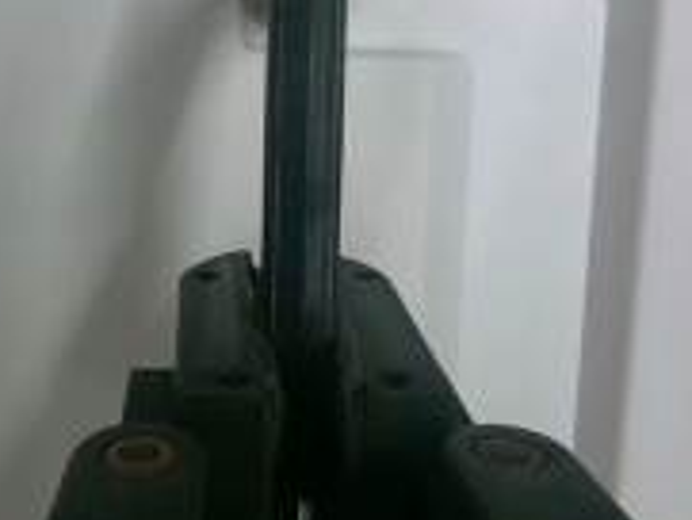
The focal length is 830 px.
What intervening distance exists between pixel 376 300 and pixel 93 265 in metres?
0.101

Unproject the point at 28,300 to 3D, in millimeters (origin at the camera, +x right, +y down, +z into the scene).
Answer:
(-72, 9, 178)

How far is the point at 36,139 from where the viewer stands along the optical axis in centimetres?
17.6

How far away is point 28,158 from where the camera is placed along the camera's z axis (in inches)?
6.91

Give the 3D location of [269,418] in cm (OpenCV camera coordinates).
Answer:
(-0.7, 1.5, 7.9)

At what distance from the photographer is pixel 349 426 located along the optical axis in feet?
0.258

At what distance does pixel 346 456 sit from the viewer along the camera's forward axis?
0.079 m

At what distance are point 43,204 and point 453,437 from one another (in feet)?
0.425

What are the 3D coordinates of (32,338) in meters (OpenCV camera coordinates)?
(-0.071, 0.018, 0.179)

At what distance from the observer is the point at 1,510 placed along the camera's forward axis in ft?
0.593

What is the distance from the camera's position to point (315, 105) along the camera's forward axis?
88 mm

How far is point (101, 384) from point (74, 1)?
0.280ft

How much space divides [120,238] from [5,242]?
2.6 centimetres

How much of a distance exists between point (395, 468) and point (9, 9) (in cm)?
14.1

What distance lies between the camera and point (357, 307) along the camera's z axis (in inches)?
3.86

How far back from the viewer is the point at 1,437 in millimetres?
179

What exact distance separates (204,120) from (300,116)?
101mm

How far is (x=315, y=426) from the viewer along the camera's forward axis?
8.8cm
